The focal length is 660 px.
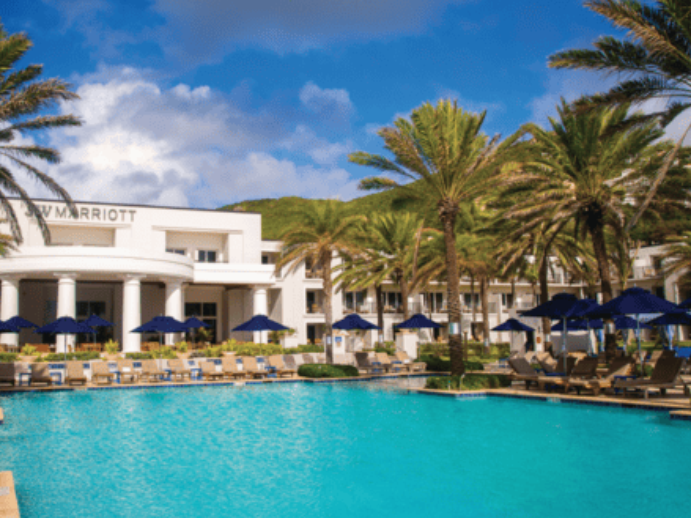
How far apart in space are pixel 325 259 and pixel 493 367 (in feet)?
31.7

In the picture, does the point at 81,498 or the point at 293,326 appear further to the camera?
the point at 293,326

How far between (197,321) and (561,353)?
15689mm

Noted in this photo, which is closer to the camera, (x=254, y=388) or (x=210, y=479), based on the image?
(x=210, y=479)

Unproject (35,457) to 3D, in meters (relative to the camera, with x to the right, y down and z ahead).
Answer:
(-5.13, 3.28, 10.77)

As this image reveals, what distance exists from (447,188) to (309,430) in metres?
11.1

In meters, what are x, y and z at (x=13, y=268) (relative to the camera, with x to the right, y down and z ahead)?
(-16.56, 0.47, 32.37)

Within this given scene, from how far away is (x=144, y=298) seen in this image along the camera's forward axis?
4303 cm

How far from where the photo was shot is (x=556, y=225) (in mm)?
26030

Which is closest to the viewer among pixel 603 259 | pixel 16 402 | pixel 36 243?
pixel 16 402

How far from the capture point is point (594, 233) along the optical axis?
23.5 metres

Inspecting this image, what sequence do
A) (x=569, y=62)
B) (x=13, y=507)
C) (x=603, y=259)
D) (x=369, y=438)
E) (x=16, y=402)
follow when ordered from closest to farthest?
(x=13, y=507) → (x=369, y=438) → (x=569, y=62) → (x=16, y=402) → (x=603, y=259)

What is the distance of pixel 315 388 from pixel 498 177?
964 centimetres

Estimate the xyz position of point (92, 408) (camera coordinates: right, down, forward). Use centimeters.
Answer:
(-692, 408, 1784)

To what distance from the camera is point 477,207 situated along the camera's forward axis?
143 ft

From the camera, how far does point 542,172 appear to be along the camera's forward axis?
2417cm

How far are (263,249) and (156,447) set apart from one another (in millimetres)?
37539

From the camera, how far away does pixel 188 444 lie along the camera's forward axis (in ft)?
39.8

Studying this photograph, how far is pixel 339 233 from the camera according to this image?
33352 millimetres

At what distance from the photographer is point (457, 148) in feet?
70.9

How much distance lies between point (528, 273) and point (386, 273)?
39.7ft

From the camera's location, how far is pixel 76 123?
18378 millimetres
